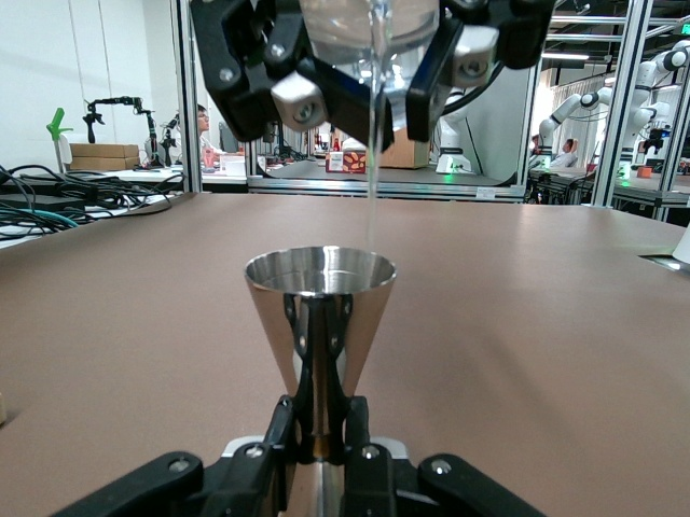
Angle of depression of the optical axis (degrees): 15
